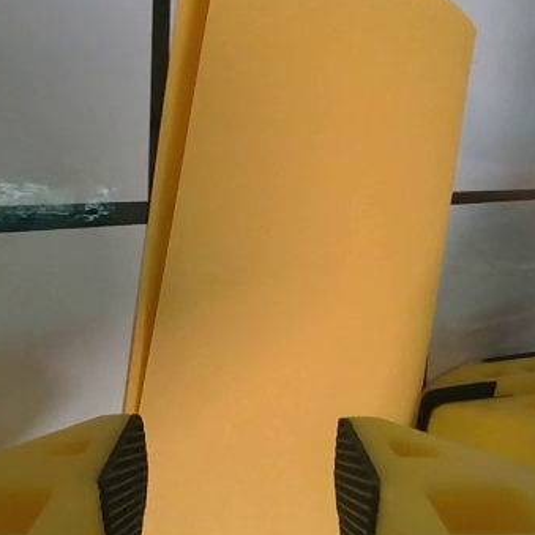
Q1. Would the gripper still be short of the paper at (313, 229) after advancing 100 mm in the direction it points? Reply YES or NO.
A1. NO.

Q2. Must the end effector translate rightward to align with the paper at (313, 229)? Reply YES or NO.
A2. YES.

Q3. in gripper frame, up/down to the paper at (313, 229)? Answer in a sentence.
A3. Measured in the wrist cam image, the paper at (313, 229)'s vertical distance from the end effector's aim line is 7 mm up.

